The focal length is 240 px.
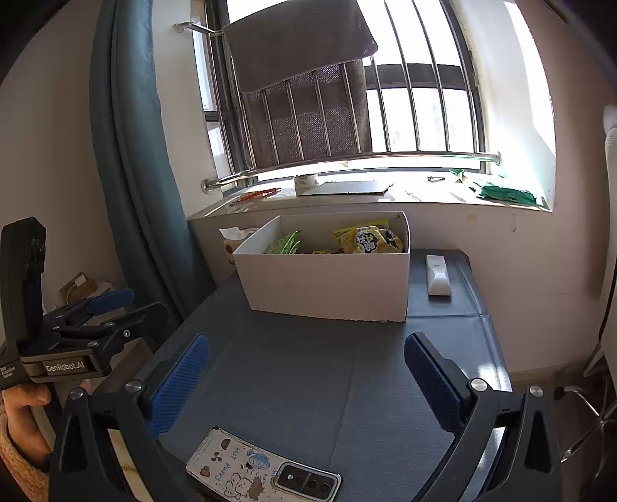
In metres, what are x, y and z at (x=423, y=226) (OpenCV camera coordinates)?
(0.293, -0.098, 0.525)

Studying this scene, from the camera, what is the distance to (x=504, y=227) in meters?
0.435

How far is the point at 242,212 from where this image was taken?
2.272 ft

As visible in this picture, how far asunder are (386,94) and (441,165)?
1.306ft

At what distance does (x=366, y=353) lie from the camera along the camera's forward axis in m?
0.311

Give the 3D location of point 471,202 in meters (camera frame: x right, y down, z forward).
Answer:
(0.410, -0.158, 0.460)

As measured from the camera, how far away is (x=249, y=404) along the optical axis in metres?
0.264

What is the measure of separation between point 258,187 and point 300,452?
114.5 centimetres

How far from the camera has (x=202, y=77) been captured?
824mm

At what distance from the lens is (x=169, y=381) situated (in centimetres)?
7.0

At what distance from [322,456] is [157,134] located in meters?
0.896

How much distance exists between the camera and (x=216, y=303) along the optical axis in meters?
0.488

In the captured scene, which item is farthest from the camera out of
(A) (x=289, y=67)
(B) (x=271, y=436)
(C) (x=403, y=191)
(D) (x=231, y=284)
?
(A) (x=289, y=67)

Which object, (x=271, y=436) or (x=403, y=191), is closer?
(x=271, y=436)

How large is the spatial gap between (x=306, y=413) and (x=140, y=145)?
0.814 m

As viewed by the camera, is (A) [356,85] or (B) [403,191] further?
(A) [356,85]

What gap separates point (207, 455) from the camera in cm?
18.7
